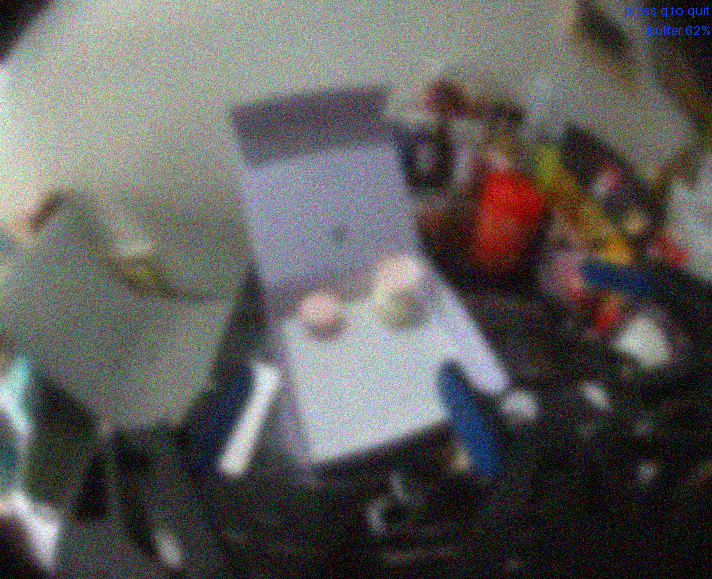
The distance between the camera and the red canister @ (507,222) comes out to 34.2 cm.
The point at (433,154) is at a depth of 36.7 cm.
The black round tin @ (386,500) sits 19.2 cm from the camera.
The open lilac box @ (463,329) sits 31.3 cm from the camera.
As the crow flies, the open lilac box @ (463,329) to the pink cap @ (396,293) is 9.6 cm.
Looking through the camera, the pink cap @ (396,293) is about 32.1 cm away.
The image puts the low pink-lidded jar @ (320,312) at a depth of 34.3 cm.
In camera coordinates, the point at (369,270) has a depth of 37.4 cm.
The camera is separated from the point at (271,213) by 33.8 cm.
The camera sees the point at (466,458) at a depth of 20.7 cm.
